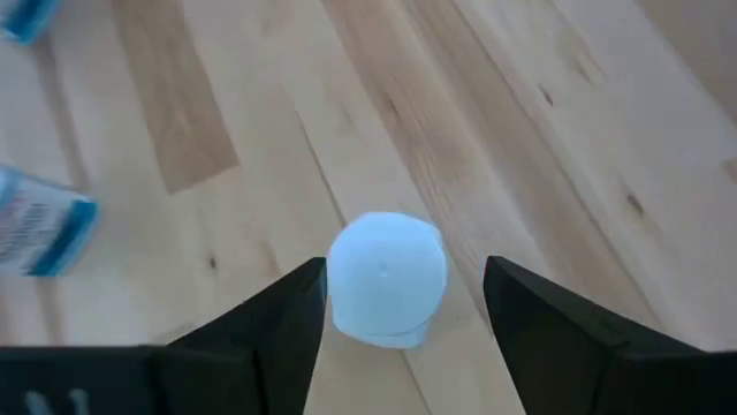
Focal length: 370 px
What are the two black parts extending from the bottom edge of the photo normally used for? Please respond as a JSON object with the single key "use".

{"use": "gripping and holding objects"}

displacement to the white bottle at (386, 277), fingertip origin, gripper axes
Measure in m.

0.006 left, 0.005 down, 0.006 forward

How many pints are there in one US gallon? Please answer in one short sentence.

There are eight pints in one US gallon.

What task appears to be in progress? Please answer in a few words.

Grasping a small white object.

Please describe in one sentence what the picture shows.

Two black gripper fingers are positioned on either side of a small white rounded object on a light wooden surface, with blurry white and blue items at the left edge.

